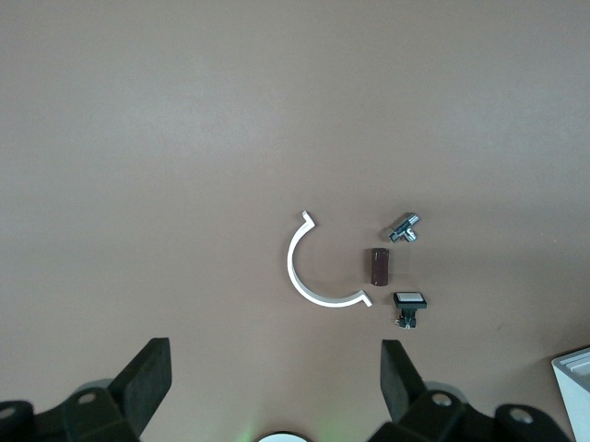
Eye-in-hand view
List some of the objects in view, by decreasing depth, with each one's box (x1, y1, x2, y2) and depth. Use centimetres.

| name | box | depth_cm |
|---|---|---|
| white curved plastic part | [287, 211, 372, 308] | 62.3 |
| dark brown cylinder | [371, 248, 389, 286] | 60.5 |
| metal pipe tee fitting | [387, 213, 420, 243] | 60.0 |

